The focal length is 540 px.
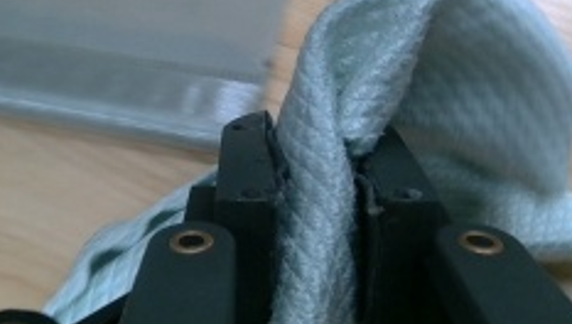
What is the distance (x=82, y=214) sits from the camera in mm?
145

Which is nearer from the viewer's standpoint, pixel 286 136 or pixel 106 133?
pixel 286 136

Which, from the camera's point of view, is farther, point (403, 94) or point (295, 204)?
point (403, 94)

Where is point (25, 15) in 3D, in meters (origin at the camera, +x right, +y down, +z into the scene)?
(-0.091, -0.051, 0.179)

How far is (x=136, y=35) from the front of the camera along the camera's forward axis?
176 mm

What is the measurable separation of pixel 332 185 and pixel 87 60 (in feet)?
0.388

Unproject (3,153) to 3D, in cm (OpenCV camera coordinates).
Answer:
(-8.3, -0.3, 15.3)

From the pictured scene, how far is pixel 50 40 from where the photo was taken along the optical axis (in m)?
0.174

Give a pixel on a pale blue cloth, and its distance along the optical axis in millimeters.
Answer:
(465, 119), 109 millimeters

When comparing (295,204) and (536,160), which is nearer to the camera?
(295,204)

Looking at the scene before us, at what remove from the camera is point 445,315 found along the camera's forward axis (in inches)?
2.82

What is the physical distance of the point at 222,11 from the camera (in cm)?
18.2

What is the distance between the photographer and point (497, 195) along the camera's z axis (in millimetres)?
118

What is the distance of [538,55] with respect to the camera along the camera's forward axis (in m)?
0.103

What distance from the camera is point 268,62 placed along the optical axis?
17.2 cm

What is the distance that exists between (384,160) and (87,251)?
76mm

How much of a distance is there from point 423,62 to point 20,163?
115mm

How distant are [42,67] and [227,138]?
0.104 meters
